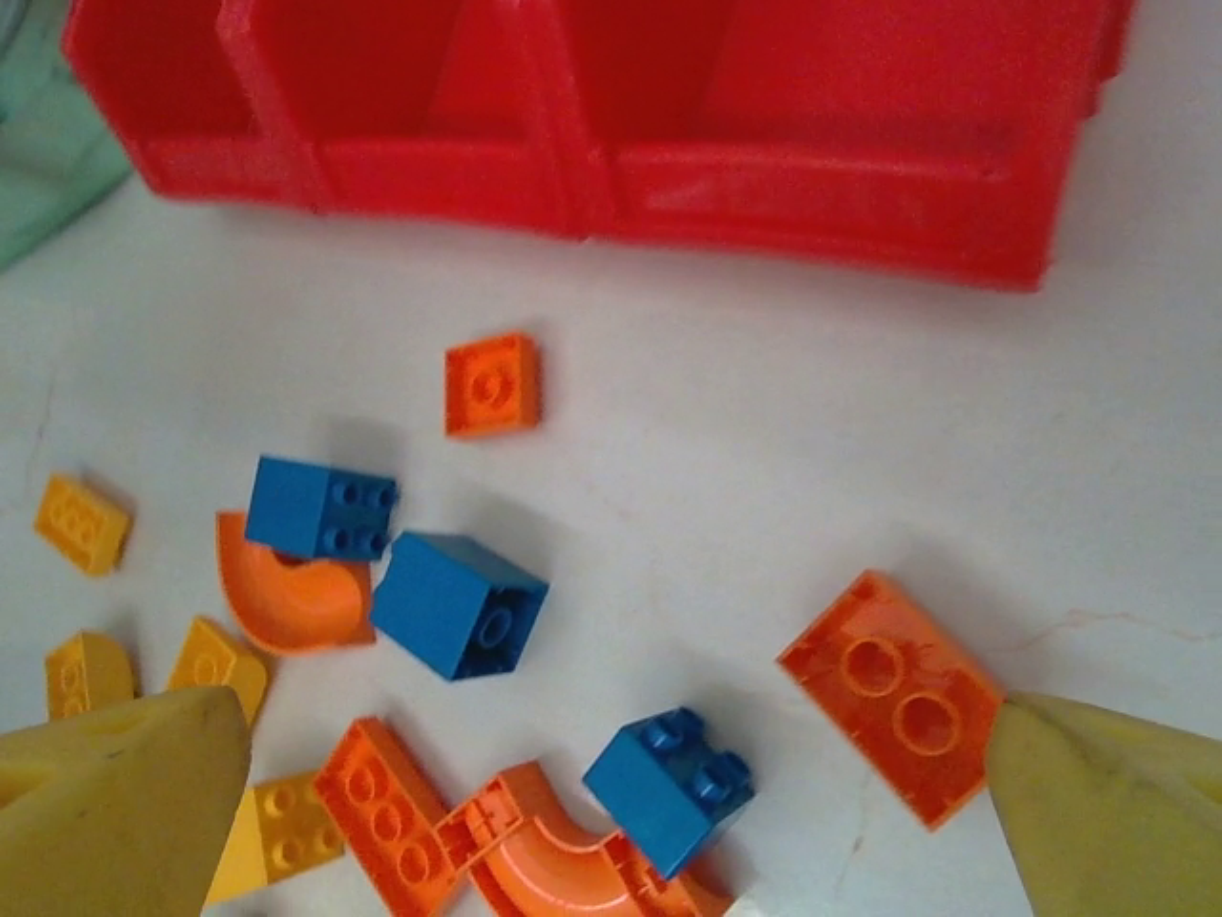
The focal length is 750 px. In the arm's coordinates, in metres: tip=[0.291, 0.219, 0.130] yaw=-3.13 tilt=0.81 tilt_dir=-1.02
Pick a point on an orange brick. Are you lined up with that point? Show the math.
Orange brick: at (896, 698)
Where the gripper would land, going straight down: (806, 673)
Gap right in the image ~ 0.020 m
Gap up in the image ~ -0.005 m
Image right, in the arm's axes = (cos(yaw), sin(yaw)) = (cos(-3.13), sin(-3.13)) = (-1.000, -0.012)
Image up, in the arm's axes = (-sin(yaw), cos(yaw)) = (0.012, -1.000)
Move = gap right * image right + gap up * image up = 0.020 * (-1.000, -0.012) + (-0.005) * (0.012, -1.000) = (-0.020, 0.005) m
New position = tip + move = (0.291, 0.219) + (-0.020, 0.005) = (0.271, 0.224) m
Distance to move = sqrt((-0.020)**2 + 0.005**2) = 0.021 m
Lined up (within 0.02 m)? 0.021 >= 0.02, so no
